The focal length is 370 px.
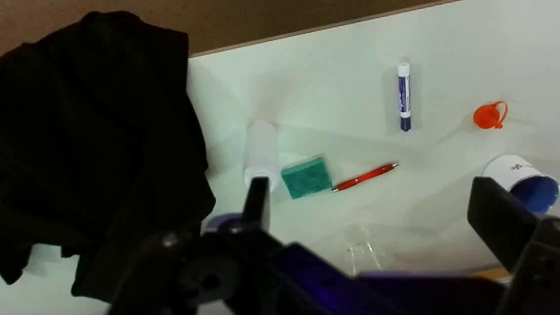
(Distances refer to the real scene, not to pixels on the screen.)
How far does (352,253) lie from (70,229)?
52.8 centimetres

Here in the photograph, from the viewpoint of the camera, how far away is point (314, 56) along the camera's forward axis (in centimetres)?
59.4

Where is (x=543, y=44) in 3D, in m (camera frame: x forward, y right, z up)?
(0.583, 0.432, 0.186)

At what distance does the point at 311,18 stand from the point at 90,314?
1.064m

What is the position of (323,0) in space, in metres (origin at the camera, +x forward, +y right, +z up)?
(1.228, 0.148, 0.529)

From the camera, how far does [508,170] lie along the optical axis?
0.642m

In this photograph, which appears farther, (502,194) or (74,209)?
(74,209)

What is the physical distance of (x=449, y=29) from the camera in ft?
1.879

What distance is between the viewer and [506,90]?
0.618 m

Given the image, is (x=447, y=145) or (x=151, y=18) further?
(x=151, y=18)

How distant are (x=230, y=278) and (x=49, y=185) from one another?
0.579 metres

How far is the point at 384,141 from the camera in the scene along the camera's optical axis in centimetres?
66.5

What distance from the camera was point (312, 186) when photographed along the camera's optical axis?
0.696m

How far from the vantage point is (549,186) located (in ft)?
2.027

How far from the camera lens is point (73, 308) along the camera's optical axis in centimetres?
87.7

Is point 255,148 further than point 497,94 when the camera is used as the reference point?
No

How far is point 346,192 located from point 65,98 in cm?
49.7

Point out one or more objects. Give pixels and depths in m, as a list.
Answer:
- orange lid (487, 117): 0.622 m
- white mug (509, 168): 0.642 m
- white bottle (261, 149): 0.563 m
- red pen (364, 177): 0.691 m
- purple-and-white marker (404, 97): 0.606 m
- green sponge (306, 177): 0.687 m
